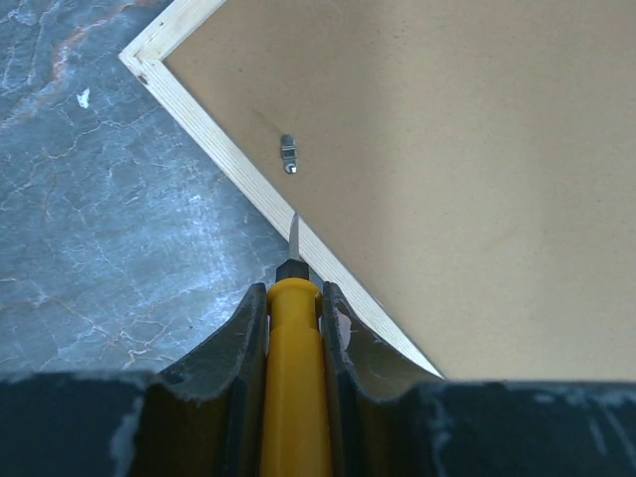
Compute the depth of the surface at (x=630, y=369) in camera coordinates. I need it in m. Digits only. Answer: 0.340
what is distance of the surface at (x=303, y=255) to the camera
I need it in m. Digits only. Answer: 0.269
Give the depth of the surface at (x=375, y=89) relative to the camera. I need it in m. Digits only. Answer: 0.249
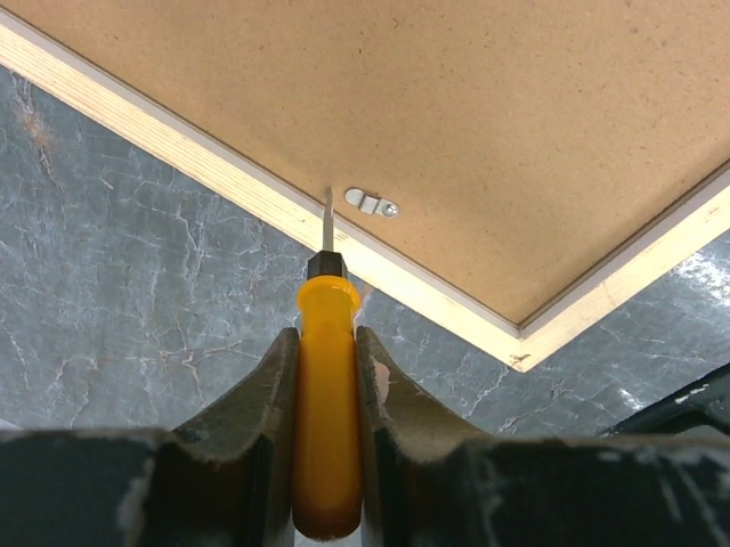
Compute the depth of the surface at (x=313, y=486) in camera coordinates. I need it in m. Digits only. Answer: 0.091
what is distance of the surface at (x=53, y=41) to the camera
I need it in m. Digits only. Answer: 0.176
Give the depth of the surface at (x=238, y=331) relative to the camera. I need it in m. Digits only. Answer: 0.272
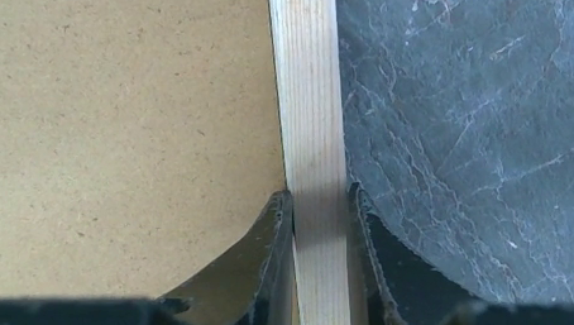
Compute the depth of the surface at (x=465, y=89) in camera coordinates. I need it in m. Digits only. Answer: 0.162
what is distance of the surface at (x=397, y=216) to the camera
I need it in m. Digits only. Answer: 0.172
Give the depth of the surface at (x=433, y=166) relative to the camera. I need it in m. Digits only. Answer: 0.168
